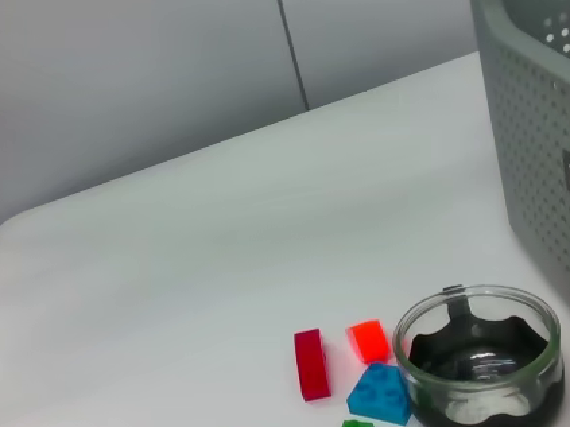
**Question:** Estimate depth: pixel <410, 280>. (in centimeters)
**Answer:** 51.8 centimeters.

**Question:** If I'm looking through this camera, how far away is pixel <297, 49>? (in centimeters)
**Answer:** 81.1 centimeters.

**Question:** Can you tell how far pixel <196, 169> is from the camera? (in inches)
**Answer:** 29.4 inches.

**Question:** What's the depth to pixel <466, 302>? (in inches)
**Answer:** 16.9 inches.

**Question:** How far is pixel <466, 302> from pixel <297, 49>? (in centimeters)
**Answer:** 44.4 centimeters.

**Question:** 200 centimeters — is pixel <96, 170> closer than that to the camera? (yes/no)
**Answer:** Yes.

